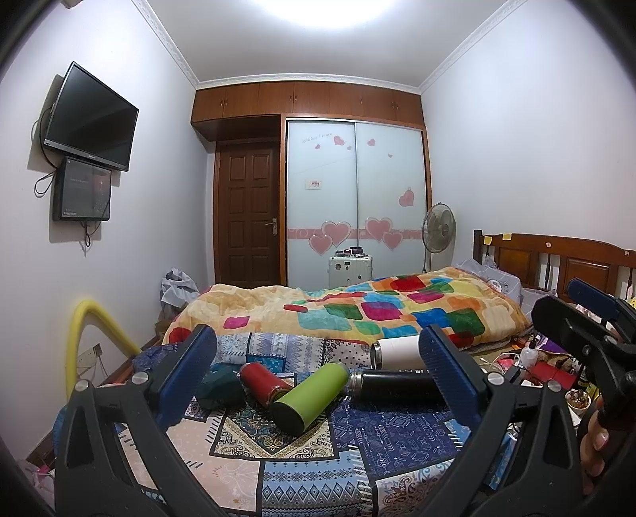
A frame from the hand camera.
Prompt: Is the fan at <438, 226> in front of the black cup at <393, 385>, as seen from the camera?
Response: No

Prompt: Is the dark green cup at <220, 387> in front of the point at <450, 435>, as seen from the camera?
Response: No

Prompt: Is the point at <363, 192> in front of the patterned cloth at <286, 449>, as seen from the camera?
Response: No

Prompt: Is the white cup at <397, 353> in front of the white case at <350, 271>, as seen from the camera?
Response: Yes

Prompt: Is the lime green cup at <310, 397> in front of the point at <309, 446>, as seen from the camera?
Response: No

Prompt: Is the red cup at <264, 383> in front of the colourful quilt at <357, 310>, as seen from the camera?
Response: Yes

